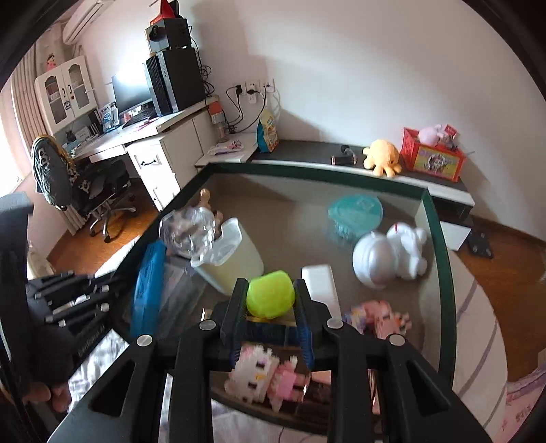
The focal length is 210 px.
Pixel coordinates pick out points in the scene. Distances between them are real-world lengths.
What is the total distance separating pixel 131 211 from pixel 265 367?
5.974ft

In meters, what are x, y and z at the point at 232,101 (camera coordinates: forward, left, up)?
(1.038, 0.214, 0.774)

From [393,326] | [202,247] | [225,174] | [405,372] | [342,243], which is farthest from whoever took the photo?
[225,174]

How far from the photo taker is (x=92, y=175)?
1178 millimetres

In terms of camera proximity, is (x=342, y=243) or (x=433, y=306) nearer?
(x=433, y=306)

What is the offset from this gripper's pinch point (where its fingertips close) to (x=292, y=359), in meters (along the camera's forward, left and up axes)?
(-0.004, -0.015, -0.049)

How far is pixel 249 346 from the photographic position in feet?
0.424

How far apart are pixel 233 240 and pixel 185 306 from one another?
0.072 meters

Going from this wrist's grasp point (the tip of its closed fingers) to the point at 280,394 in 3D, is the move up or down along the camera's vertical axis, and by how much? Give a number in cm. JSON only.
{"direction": "down", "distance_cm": 6.6}

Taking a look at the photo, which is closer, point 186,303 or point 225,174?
point 186,303

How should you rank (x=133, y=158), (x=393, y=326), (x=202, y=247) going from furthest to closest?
(x=133, y=158) > (x=202, y=247) > (x=393, y=326)

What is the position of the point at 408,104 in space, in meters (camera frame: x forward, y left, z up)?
(0.747, -0.718, 0.667)

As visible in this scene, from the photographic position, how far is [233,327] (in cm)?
7.1

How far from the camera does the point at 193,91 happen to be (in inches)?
35.46

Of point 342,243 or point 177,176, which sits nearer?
point 342,243

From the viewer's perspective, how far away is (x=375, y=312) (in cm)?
13.2

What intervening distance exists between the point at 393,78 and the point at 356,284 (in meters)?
1.101

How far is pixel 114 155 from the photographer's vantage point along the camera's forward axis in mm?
907

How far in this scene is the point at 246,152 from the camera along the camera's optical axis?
3.236 feet

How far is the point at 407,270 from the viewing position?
0.148 metres

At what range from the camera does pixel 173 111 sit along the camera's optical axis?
33.93 inches

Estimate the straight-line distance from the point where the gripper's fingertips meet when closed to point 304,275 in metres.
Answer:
0.031

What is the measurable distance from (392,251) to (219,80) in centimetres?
128.9

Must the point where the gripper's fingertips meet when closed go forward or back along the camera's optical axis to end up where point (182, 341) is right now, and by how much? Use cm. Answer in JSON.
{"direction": "back", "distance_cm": 6.8}

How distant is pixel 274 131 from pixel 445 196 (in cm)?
92.4

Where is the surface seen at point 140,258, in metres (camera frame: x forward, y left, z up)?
(0.177, 0.125, -0.025)

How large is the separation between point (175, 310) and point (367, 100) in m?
1.162
